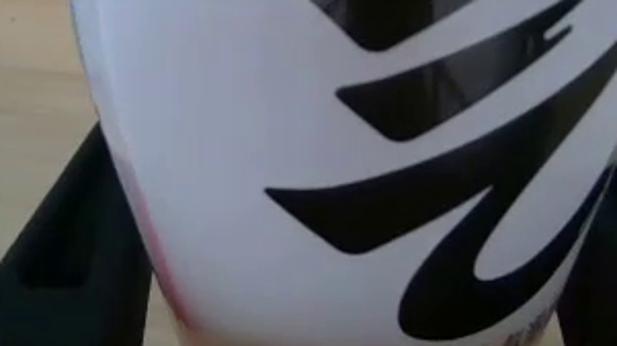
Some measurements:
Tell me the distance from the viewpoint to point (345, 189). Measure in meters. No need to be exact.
approx. 0.07 m
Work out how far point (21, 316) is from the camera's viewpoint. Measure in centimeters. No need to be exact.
approx. 8 cm
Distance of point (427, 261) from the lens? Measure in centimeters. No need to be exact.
approx. 7 cm
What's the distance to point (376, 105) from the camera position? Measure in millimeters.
approx. 63 mm
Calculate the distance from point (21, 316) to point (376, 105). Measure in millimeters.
approx. 47 mm
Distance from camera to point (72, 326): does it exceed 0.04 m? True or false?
true
